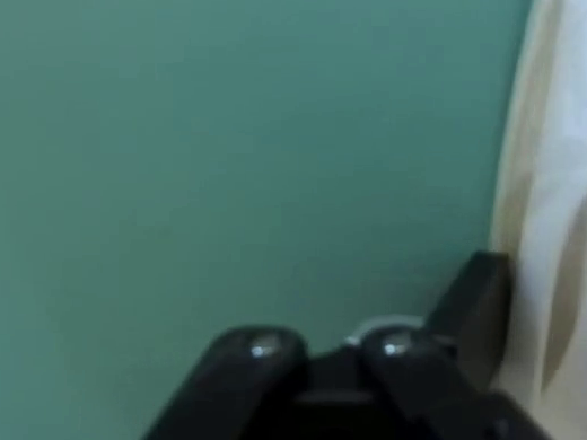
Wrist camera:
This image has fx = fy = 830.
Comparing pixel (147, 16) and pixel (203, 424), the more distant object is pixel (147, 16).
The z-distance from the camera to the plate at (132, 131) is 0.157 m.
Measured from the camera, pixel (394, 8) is 0.152 m away.
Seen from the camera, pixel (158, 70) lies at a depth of 0.155 m.
